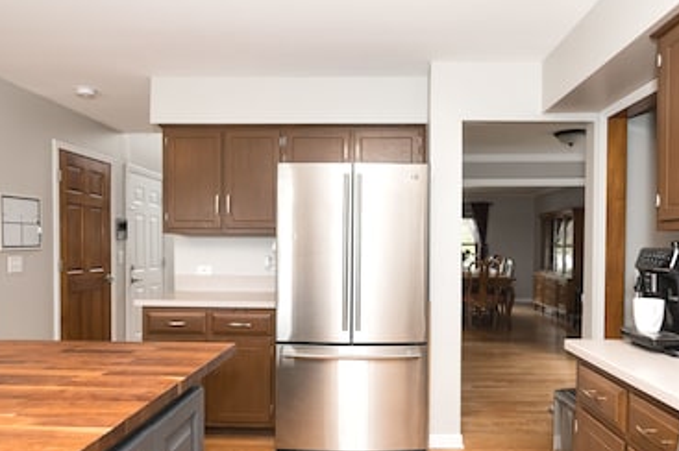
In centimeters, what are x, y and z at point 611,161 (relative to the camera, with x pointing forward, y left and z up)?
(337, -167, 39)

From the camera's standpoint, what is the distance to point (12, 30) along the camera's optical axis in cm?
327

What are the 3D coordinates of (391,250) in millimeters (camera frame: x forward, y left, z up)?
(3291, -312, -151)

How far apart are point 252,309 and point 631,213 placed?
2.49 m

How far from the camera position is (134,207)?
6.26 metres

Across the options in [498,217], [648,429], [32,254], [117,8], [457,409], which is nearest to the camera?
[648,429]

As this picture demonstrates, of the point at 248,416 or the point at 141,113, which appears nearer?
the point at 248,416

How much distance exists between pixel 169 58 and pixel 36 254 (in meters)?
2.09

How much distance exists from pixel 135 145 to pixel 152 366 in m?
5.29

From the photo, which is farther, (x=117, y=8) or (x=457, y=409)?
(x=457, y=409)

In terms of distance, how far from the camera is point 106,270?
5641 millimetres

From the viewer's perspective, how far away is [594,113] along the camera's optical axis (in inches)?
137

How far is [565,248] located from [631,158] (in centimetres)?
712

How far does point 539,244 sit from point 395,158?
8.99 meters

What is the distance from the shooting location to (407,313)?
130 inches

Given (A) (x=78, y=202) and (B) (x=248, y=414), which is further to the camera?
(A) (x=78, y=202)

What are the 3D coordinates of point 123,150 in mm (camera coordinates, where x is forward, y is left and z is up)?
(6203, 2301, 790)

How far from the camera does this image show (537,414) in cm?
407

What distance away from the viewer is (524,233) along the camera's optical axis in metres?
12.5

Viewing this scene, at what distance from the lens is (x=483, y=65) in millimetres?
3533

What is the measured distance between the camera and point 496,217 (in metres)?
12.5

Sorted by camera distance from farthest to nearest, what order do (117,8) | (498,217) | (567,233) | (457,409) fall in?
1. (498,217)
2. (567,233)
3. (457,409)
4. (117,8)

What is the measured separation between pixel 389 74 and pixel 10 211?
2967 millimetres
